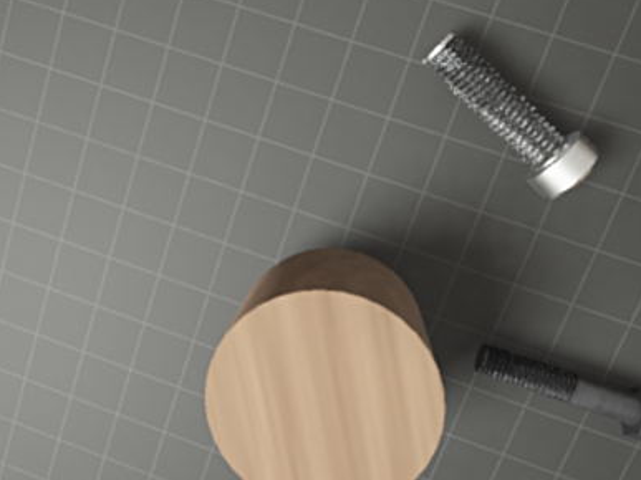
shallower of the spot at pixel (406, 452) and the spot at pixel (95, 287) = The spot at pixel (406, 452)
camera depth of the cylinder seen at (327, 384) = 14.4 cm
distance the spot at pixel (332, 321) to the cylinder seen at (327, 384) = 1.4 cm
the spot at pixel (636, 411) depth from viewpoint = 17.8 cm
